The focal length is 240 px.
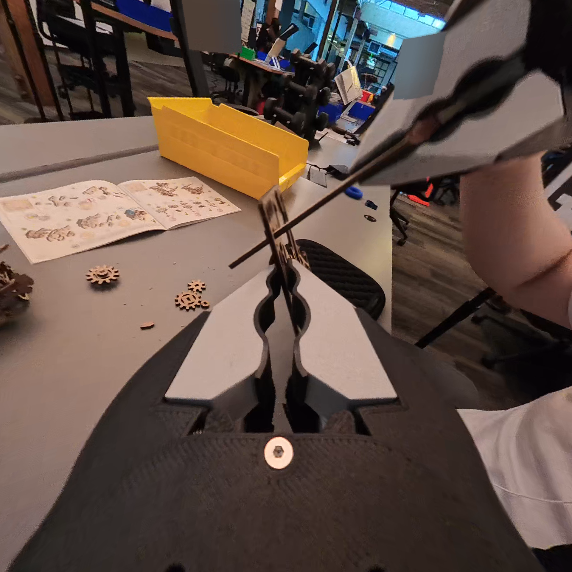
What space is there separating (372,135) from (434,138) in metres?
0.028

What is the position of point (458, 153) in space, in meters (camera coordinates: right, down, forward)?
(0.080, -0.061, 0.111)

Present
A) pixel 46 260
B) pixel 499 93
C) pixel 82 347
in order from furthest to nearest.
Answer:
pixel 46 260 → pixel 82 347 → pixel 499 93

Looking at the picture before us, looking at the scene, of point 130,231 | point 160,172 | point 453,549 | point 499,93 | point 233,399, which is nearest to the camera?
point 453,549

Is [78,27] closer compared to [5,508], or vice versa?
[5,508]

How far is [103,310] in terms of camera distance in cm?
24.5

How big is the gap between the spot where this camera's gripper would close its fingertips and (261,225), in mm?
317

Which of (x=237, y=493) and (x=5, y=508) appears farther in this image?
(x=5, y=508)

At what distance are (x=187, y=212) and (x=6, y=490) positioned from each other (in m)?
0.355

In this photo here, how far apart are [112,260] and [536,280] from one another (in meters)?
0.521

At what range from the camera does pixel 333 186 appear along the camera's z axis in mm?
797

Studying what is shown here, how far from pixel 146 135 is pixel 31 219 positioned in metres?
0.401

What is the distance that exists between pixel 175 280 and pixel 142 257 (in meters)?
0.057

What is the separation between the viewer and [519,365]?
151.8 cm

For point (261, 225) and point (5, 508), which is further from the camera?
point (261, 225)

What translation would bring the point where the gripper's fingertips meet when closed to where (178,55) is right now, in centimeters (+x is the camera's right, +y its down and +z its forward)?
(-87.0, -185.6, 179.7)

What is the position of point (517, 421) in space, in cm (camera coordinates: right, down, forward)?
(24.7, 14.5, 25.7)

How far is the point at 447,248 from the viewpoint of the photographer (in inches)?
100.70

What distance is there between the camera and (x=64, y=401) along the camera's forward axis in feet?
0.606

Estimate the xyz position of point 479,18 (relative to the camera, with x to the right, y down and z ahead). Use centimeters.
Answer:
(8.3, -11.5, 10.3)

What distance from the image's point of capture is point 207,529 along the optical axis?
0.134 feet

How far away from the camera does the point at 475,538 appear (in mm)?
40

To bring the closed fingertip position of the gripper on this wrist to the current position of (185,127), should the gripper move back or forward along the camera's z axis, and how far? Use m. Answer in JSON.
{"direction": "forward", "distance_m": 0.311}

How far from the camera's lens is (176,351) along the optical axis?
0.078m

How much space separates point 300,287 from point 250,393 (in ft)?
0.169

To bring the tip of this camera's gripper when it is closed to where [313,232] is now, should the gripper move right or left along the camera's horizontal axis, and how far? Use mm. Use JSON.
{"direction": "right", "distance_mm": 58}

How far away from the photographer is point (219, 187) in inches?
20.03
